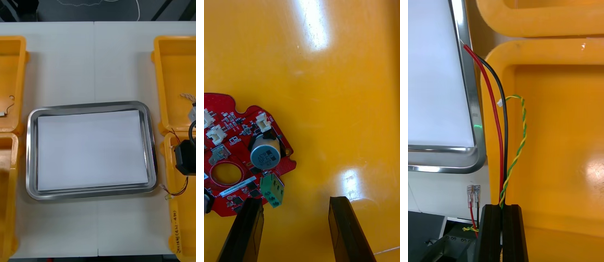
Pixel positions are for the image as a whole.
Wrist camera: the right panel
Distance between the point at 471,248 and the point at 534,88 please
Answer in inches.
20.0
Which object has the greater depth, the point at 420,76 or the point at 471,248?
point at 471,248
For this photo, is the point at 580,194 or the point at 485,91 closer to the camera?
point at 485,91
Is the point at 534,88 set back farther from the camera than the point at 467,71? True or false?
true
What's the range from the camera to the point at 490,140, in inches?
5.6
